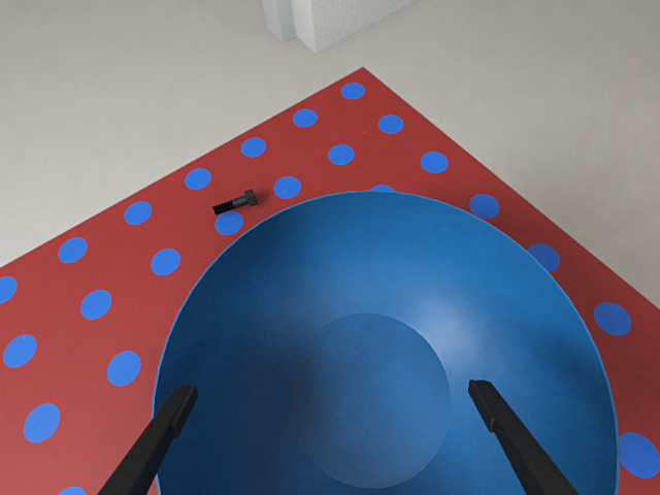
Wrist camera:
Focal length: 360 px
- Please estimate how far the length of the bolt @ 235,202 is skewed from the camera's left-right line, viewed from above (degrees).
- 22°.
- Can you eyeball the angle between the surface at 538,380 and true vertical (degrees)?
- 24°.
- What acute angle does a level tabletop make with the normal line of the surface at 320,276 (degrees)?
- 46°.
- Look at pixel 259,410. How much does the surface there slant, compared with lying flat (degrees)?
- 37°.
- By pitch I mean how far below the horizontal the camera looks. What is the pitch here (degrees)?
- 63°.
